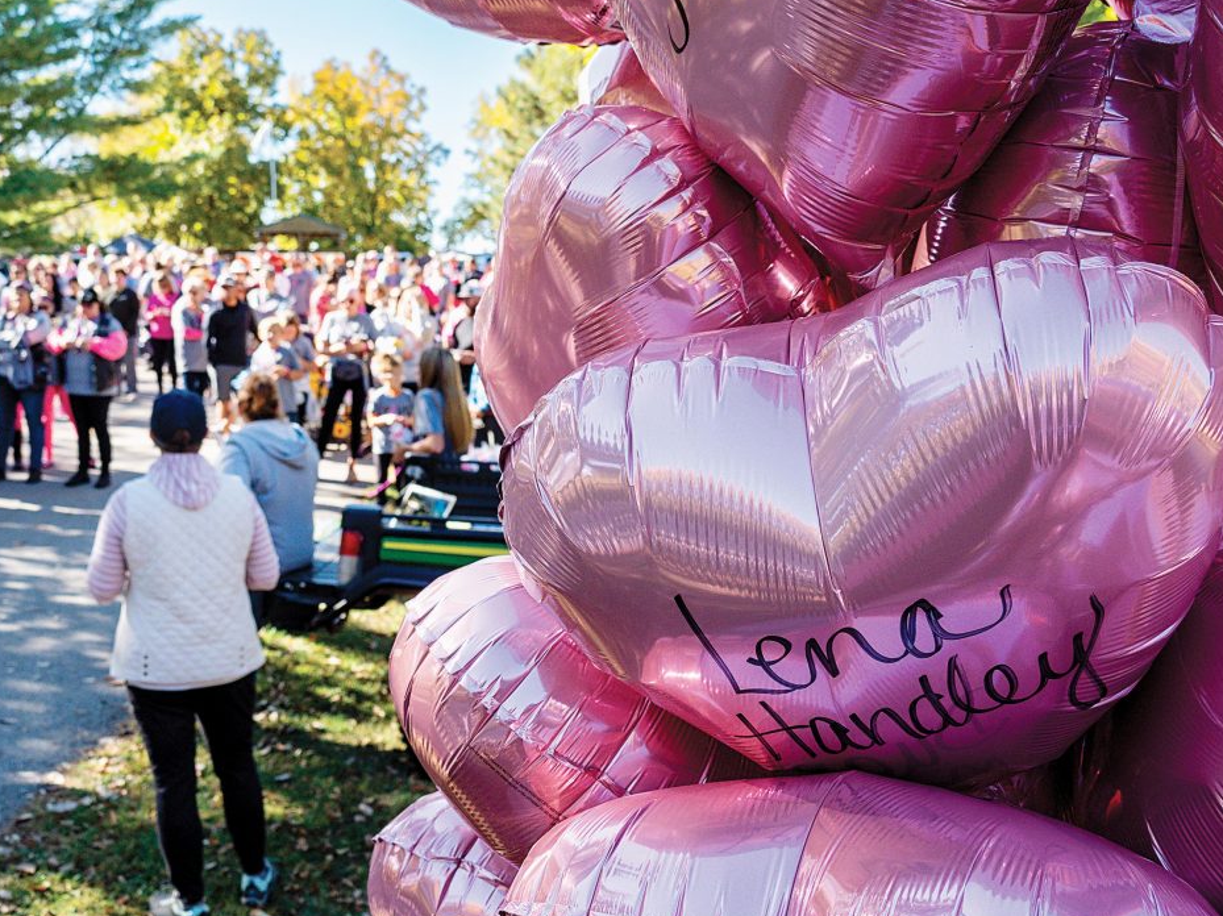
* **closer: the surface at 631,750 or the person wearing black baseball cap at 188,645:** The surface at 631,750
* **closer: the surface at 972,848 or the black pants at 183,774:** The surface at 972,848
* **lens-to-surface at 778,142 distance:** 2.08 m
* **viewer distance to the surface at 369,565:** 6.47 m
